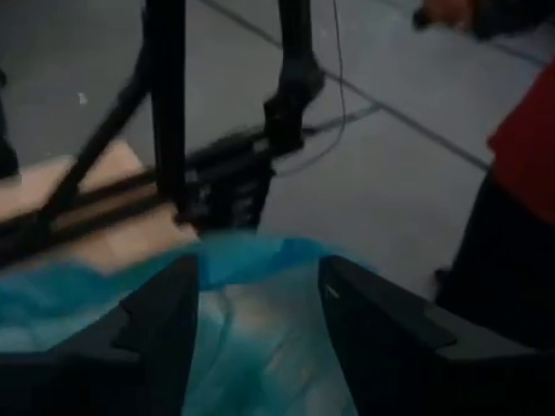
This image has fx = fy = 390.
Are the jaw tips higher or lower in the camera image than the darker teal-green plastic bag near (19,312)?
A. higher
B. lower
A.
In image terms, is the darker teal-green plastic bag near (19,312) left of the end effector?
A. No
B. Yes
B.
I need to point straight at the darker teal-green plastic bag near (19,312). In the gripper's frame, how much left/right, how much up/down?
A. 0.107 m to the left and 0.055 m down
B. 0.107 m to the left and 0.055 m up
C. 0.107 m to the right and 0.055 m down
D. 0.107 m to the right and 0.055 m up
A.
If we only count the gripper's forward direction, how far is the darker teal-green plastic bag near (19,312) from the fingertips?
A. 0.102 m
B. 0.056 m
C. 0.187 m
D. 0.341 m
B.
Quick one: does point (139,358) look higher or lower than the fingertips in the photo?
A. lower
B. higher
A.
